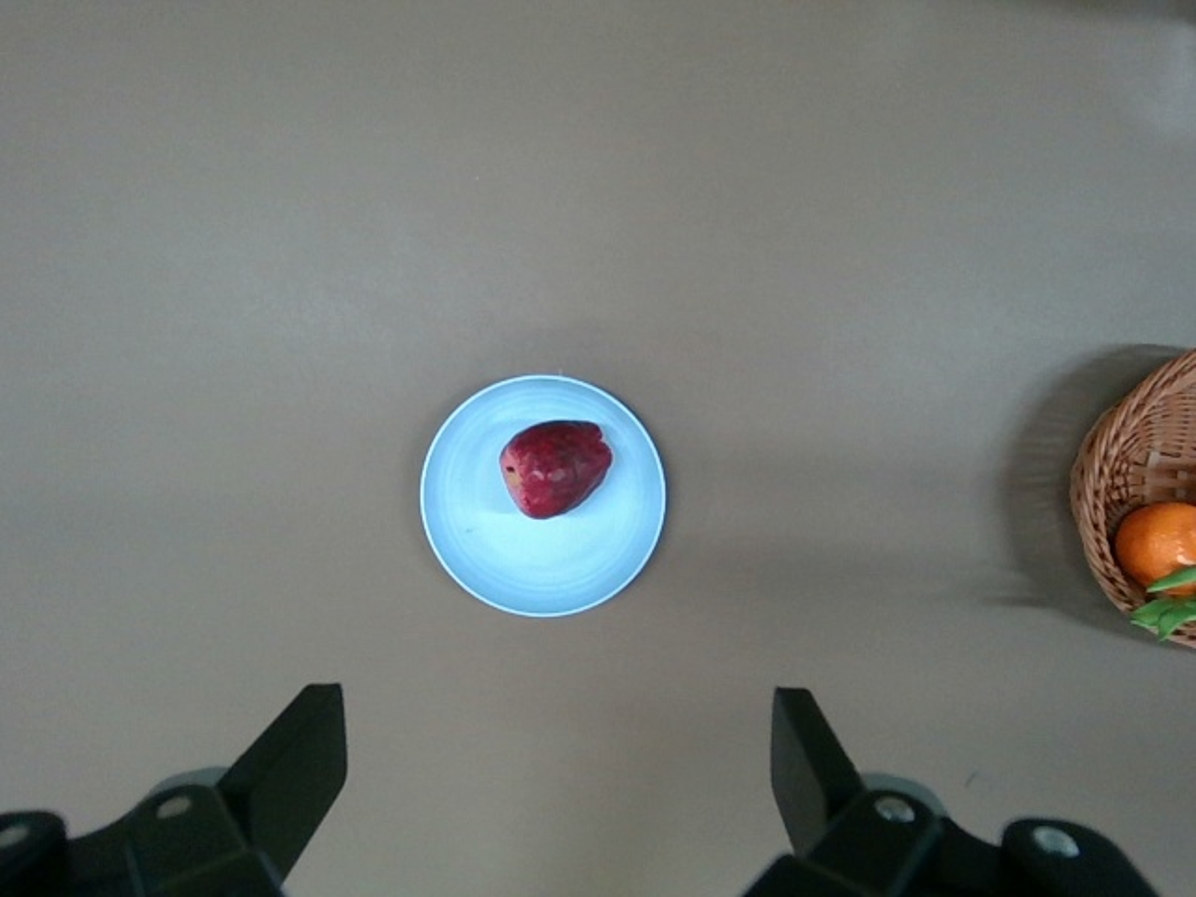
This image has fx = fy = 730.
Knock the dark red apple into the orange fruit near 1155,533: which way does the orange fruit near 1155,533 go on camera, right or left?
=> Right
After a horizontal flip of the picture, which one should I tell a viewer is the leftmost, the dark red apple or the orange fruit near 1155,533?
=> The orange fruit
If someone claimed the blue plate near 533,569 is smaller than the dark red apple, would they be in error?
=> Yes
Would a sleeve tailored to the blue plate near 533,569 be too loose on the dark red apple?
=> Yes
